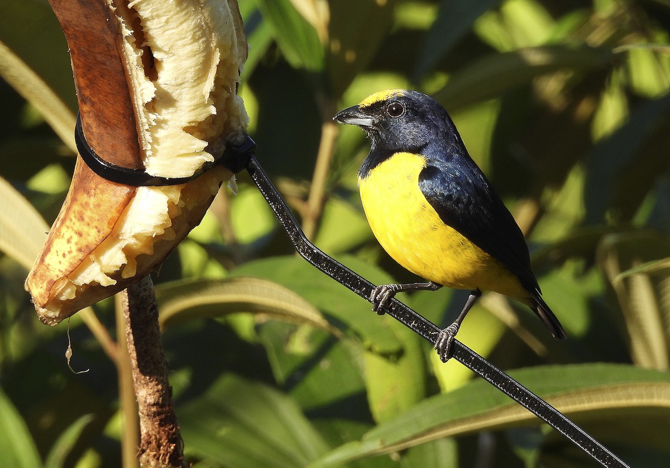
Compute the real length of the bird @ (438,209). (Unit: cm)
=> Approx. 10.5 cm
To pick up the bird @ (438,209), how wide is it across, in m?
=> Approx. 0.043 m
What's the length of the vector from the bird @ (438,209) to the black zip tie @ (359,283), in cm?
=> Approx. 7.5 cm
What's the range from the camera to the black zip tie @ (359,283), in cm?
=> Approx. 32.0 cm
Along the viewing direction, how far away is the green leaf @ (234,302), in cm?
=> Approx. 46.7 cm
